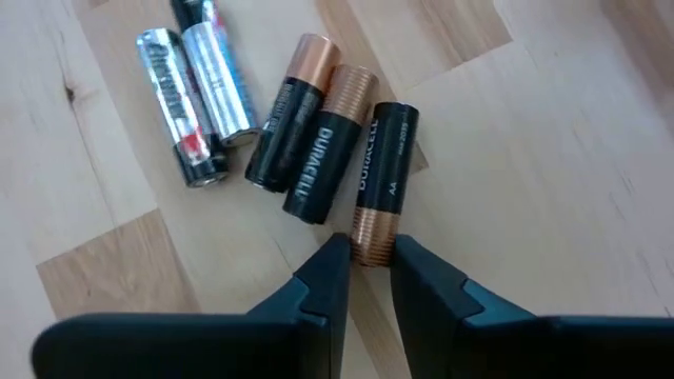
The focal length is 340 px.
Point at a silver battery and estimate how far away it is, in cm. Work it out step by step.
Location: (230, 110)
Edge pixels: (199, 24), (242, 144)
Span in the image = √((242 - 199)² + (144 - 24)²) = 127 px
Real span ≈ 3.8 cm
Depth = focal length · real span / span in the image = 340 · 3.8 / 127 = 10.2 cm
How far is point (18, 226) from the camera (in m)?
0.114
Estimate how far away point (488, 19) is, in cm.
11.2
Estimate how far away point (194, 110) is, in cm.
10.1
